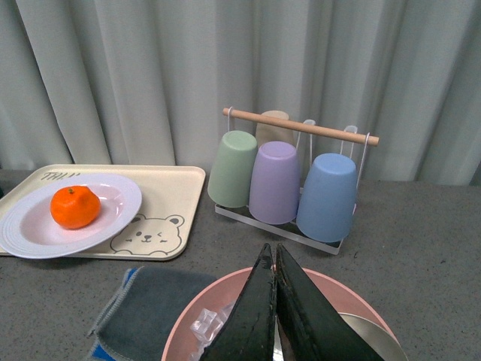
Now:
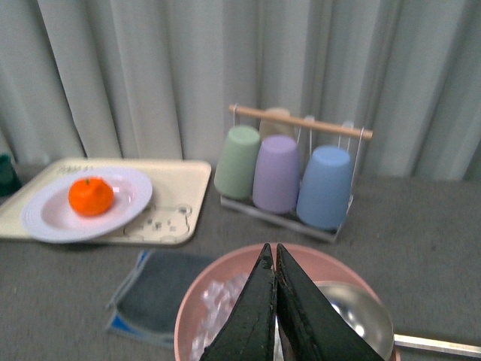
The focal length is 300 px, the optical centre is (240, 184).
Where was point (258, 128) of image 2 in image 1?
[254, 133]
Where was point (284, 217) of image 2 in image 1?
[283, 229]
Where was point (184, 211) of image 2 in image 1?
[176, 222]
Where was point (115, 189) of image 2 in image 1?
[102, 199]
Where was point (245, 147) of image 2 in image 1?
[241, 152]
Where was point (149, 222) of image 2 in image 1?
[139, 235]
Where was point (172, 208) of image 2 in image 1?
[163, 219]
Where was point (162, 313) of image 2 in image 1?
[150, 341]
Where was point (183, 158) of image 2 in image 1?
[176, 164]
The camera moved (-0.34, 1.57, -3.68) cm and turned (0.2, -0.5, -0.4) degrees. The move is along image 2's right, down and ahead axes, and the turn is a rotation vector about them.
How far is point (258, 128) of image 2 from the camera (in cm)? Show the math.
Match in image 1: (254, 133)
Lens distortion: small
Without the rotation = (254, 133) rotated by (-0.2, 0.5, 0.4) degrees = (257, 134)
Disparity in y = 134 - 128 = 6 px, too small to triangulate
Estimated depth ~ 57.0 cm
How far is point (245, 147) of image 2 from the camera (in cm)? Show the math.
Match in image 1: (241, 152)
Lens distortion: small
Without the rotation = (241, 152) rotated by (-0.2, 0.5, 0.4) degrees = (244, 153)
Disparity in y = 153 - 147 = 6 px, too small to triangulate
Estimated depth ~ 46.7 cm
